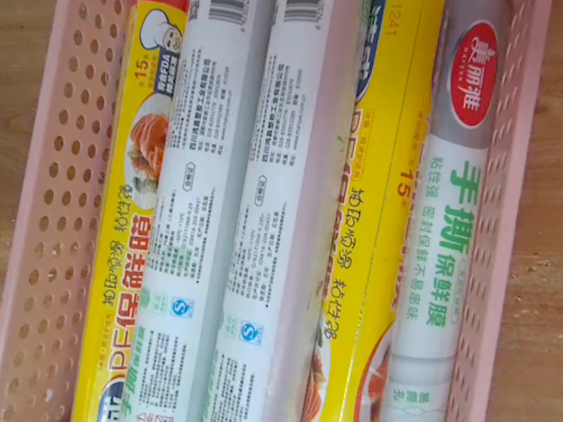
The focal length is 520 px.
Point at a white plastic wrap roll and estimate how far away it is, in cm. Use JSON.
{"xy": [288, 200], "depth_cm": 24.8}
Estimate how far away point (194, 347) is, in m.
0.266
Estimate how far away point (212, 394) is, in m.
0.255
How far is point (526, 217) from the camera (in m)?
0.310
